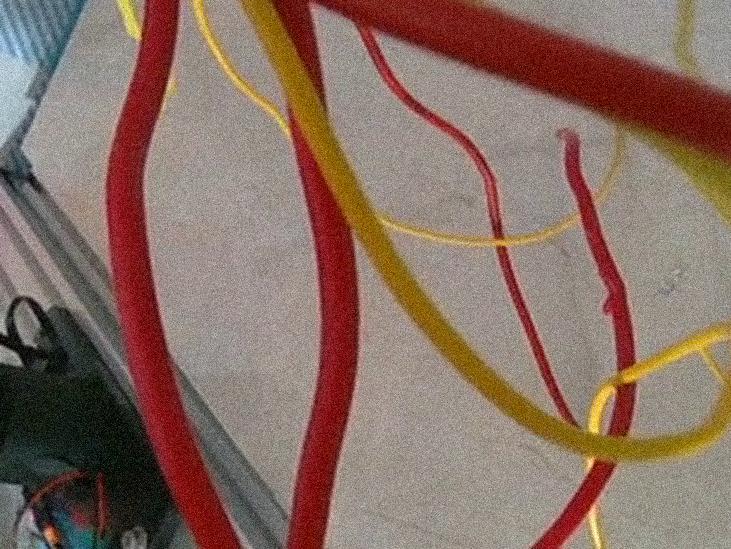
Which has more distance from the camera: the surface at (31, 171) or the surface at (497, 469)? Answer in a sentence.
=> It's the surface at (31, 171).
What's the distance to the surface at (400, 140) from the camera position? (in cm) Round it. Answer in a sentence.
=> It's 40 cm away.
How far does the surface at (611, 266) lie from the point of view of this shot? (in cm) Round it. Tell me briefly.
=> Approximately 31 cm.
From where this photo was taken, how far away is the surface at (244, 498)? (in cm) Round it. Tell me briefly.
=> Depth: 41 cm.
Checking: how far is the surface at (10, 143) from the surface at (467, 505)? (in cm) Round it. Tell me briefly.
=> Around 55 cm.
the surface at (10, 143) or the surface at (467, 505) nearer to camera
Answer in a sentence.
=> The surface at (467, 505) is nearer.
